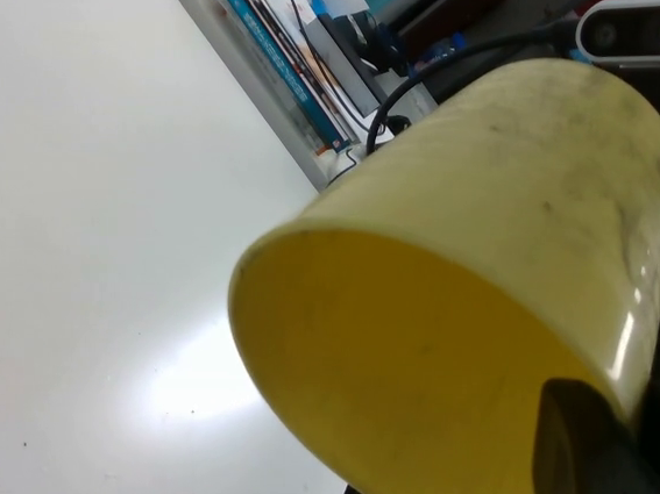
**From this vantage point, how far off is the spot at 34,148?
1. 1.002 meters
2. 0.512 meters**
2

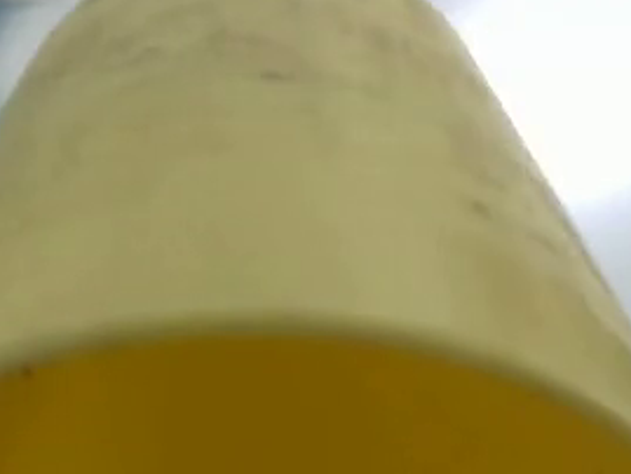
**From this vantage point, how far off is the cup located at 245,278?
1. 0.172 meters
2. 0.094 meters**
2

